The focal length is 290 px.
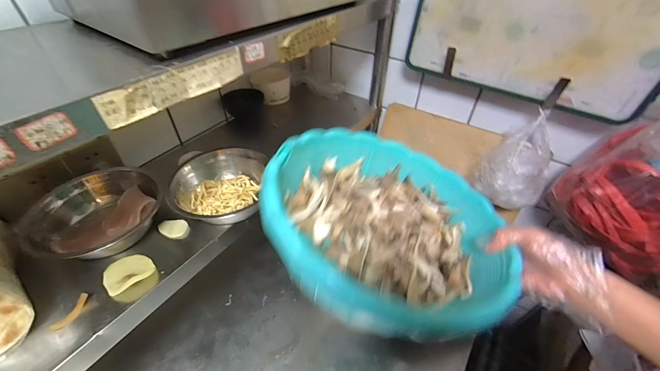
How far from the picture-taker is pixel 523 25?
57.5 cm

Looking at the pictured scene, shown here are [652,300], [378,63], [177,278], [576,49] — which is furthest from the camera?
[378,63]

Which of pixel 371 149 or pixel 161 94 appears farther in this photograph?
pixel 371 149

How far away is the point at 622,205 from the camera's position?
0.545 meters

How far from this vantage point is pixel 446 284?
36.2cm

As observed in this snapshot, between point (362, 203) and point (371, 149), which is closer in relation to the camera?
point (362, 203)

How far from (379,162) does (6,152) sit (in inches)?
17.22

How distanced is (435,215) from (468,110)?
1.487 feet

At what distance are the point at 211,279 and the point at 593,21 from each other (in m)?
0.959

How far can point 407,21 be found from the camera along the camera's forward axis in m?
0.697

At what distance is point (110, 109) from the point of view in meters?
0.282

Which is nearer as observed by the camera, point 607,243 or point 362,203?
point 362,203

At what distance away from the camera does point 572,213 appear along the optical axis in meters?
0.617

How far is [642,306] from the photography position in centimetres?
28.8

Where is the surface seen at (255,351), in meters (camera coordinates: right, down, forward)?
(-0.164, 0.365, 0.630)

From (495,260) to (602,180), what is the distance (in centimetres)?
40.7

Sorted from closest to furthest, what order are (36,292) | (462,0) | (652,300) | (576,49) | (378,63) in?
(652,300) < (36,292) < (576,49) < (462,0) < (378,63)

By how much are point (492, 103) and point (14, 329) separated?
94.3 cm

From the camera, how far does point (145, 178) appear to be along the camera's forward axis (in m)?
0.504

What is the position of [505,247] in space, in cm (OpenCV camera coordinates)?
(20.9, 7.4, 34.0)

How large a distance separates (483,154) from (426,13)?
37.3 centimetres

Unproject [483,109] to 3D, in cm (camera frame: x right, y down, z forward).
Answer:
(39.0, -19.2, 72.8)

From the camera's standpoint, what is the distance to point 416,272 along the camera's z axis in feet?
1.172
